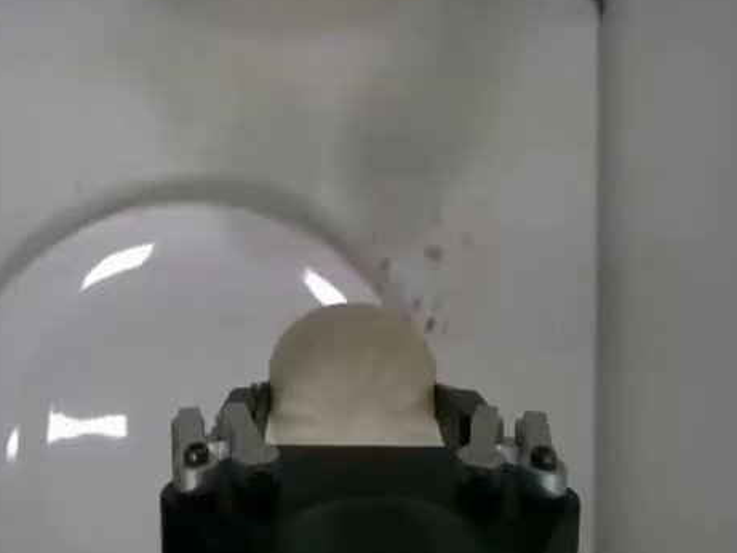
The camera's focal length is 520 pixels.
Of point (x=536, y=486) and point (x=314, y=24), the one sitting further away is point (x=314, y=24).
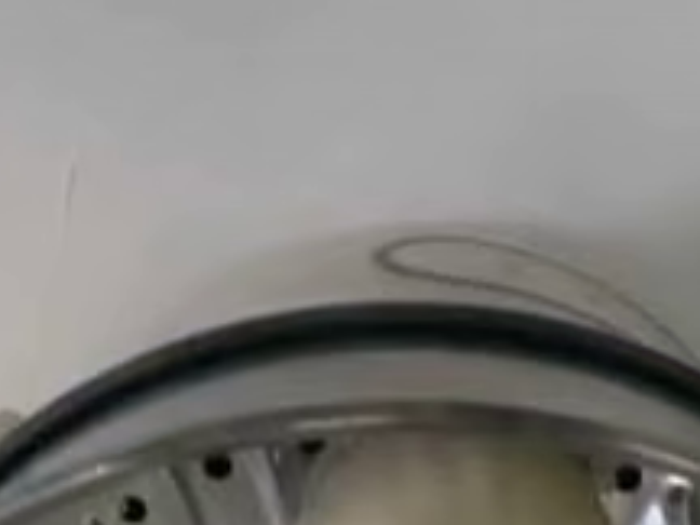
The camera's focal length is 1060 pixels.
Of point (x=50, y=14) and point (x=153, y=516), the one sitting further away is point (x=50, y=14).
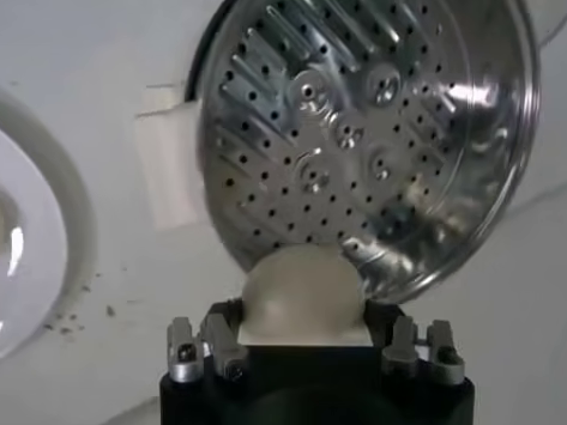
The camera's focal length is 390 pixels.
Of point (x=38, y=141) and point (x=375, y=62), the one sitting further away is point (x=38, y=141).
